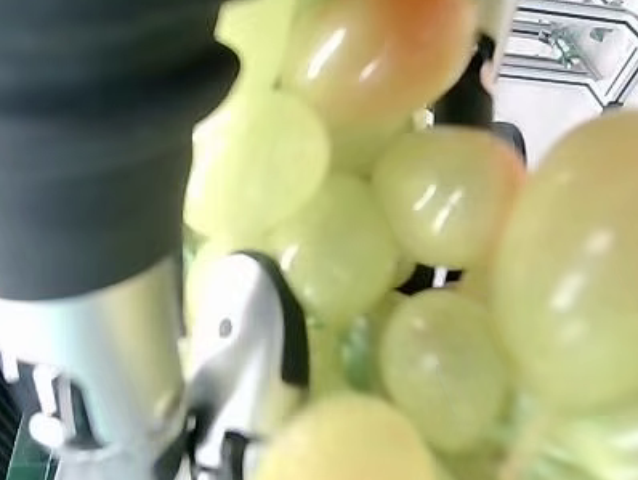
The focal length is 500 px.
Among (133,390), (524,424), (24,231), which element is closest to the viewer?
(24,231)

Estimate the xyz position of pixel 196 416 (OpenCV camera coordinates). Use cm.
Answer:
(-2.5, 3.5, 10.4)

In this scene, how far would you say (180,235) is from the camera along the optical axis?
68mm

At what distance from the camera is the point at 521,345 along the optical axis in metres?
0.09

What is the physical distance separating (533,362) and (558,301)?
1.3cm

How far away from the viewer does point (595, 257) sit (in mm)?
86

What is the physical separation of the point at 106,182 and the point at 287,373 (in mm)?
55

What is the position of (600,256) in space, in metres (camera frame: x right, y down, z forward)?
(0.046, 0.002, 0.086)

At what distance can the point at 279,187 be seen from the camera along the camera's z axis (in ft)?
0.30

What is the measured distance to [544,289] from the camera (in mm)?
90

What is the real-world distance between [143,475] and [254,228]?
0.149 feet

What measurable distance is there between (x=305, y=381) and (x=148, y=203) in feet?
0.17

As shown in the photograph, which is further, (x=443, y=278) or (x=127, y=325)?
(x=443, y=278)

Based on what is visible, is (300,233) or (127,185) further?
(300,233)

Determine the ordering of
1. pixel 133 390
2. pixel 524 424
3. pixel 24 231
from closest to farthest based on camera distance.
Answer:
pixel 24 231 → pixel 133 390 → pixel 524 424

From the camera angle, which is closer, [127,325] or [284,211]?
[127,325]

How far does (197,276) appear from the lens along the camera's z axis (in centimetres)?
10.2

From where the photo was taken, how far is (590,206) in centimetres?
8.8

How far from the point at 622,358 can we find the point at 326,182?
58 mm

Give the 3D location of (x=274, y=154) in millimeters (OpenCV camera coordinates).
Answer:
(-8, -15, 91)

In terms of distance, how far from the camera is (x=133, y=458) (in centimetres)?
8.3

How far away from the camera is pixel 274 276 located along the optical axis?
3.68 inches
